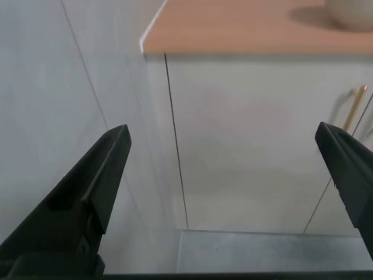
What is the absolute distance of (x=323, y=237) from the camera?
931 mm

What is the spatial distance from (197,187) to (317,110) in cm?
36.7

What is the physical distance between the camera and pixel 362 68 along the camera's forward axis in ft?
1.351

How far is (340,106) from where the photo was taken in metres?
0.473

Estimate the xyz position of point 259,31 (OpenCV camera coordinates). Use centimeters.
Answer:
(12.2, -18.1, 41.3)

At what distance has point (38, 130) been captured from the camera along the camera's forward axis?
0.212m

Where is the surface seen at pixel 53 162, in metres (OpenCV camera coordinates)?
(-0.117, 0.020, 0.233)

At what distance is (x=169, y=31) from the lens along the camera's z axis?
1.403ft

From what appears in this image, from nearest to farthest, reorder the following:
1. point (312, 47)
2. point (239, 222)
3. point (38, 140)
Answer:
point (38, 140) < point (312, 47) < point (239, 222)

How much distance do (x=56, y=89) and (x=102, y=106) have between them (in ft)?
0.267

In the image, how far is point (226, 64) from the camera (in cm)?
43.0

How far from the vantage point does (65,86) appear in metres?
0.242

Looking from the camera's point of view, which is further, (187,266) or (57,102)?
(187,266)

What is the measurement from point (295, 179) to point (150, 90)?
44.2cm

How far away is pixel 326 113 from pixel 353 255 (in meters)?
0.707

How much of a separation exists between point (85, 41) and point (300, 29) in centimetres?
33.9

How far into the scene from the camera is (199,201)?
0.748 meters

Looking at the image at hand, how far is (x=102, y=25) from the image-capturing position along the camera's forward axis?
0.300m

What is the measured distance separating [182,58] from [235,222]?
60.0cm

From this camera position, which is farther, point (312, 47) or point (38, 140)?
point (312, 47)

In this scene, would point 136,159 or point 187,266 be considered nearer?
point 136,159

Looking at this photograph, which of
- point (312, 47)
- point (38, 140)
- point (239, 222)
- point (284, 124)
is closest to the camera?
point (38, 140)

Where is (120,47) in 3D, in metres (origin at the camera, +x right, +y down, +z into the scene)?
(-0.088, -0.125, 0.348)
